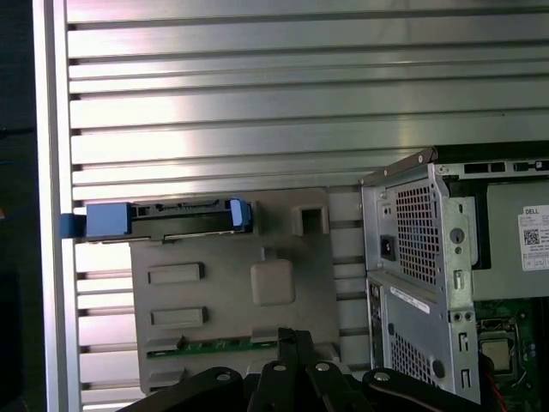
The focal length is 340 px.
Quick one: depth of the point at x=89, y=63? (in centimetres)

About 37.6 centimetres.

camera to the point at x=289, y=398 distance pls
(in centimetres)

8.9 centimetres or so.

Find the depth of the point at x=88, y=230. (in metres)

Close to 0.212 metres.

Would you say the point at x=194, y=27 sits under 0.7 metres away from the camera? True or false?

true

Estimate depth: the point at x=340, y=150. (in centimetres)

38.1 centimetres or so.

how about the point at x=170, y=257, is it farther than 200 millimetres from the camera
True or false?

true

